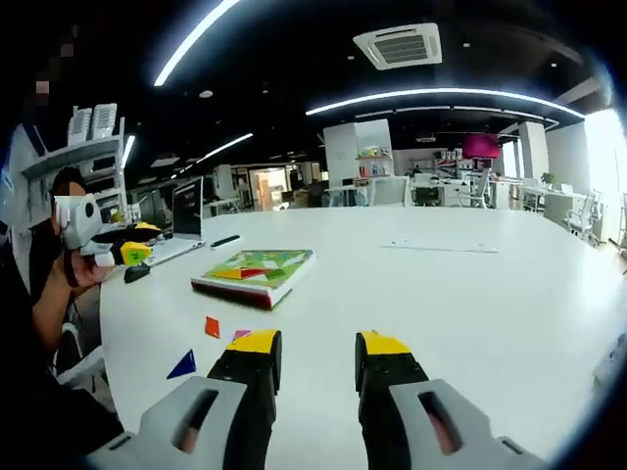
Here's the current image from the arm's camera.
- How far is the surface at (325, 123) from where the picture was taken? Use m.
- roughly 4.867m
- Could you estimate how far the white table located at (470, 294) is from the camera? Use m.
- roughly 0.244m
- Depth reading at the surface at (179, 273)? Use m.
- roughly 0.471m
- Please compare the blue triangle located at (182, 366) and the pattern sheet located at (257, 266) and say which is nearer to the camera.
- the blue triangle
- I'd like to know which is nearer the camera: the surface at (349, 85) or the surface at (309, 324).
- the surface at (309, 324)
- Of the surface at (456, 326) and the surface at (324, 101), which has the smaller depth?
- the surface at (456, 326)
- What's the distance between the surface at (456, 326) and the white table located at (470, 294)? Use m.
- roughly 0.085m
